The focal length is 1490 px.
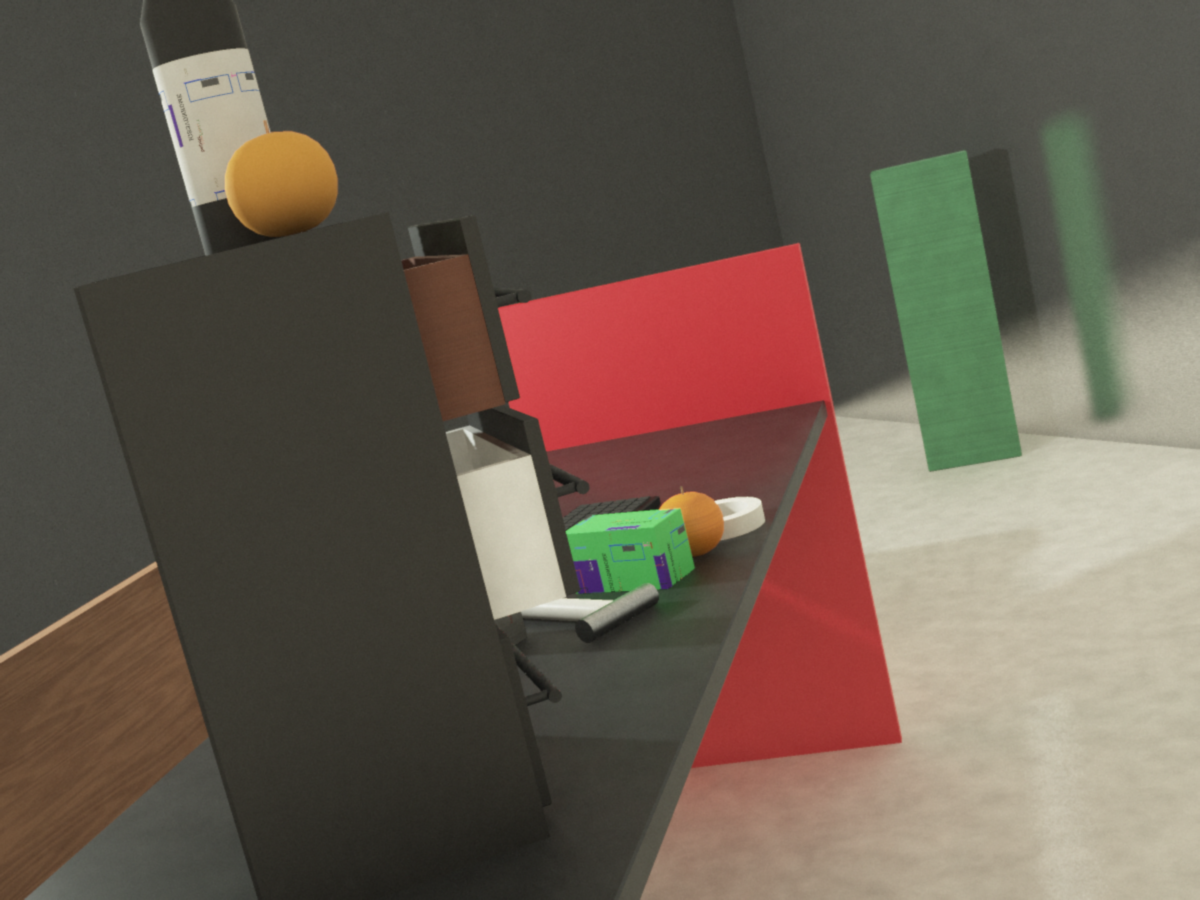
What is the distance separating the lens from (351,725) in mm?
1091

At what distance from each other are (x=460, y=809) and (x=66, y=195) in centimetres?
388.3

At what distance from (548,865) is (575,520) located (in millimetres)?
995

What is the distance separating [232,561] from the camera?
3.452ft

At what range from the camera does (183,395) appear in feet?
3.377

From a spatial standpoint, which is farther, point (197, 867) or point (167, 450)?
point (197, 867)

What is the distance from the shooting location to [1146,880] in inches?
82.18

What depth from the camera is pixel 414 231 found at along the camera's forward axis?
1283mm

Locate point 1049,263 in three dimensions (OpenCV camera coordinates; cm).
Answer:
(132.8, -55.1, 440.8)

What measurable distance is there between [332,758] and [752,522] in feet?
2.892

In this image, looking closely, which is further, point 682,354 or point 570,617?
point 682,354

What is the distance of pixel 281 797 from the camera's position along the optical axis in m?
1.082

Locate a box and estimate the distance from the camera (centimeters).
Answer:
[630, 550], 172.0 centimeters

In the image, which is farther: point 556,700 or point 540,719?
point 540,719

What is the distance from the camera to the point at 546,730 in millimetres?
1366

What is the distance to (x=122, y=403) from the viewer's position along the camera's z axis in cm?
101.8

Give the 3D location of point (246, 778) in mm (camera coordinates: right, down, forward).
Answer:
(-254, 236, 1073)

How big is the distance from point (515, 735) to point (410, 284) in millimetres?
347
